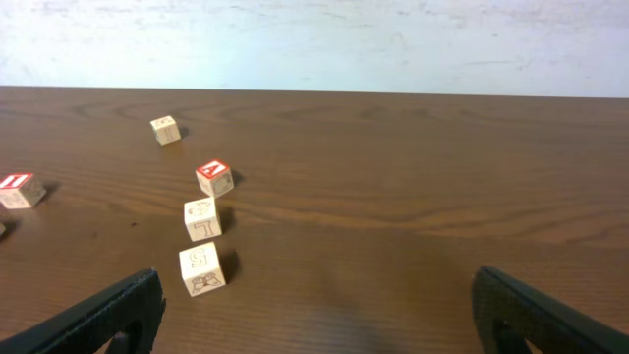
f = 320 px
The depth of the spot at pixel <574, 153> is 0.422 m.
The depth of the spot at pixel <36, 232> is 0.343 m.
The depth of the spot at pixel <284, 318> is 0.258 m.
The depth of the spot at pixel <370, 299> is 0.268 m.
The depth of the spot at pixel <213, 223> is 0.316 m.
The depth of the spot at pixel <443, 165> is 0.411 m.
